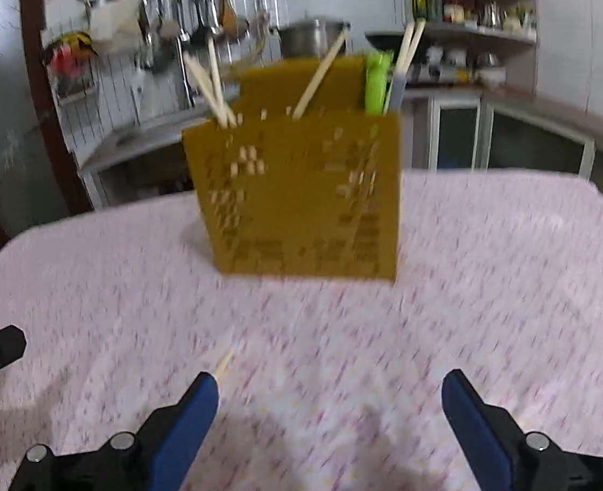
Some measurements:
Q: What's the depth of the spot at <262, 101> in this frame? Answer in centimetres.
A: 26.9
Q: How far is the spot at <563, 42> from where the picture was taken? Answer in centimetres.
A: 106.8
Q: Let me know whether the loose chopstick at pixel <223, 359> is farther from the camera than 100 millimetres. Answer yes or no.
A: yes
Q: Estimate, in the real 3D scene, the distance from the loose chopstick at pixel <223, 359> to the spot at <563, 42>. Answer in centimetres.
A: 199.9
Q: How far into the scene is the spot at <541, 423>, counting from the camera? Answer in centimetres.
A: 12.9
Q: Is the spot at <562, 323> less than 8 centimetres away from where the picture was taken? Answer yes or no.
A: no
